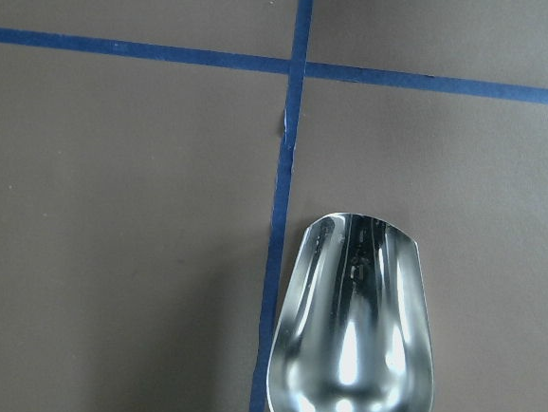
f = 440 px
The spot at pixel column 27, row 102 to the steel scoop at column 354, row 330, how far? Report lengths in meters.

Roughly 0.263 metres in a straight line.

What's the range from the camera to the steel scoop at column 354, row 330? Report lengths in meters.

0.273 metres.

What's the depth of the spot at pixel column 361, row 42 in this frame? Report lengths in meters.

I'd say 0.293 metres.

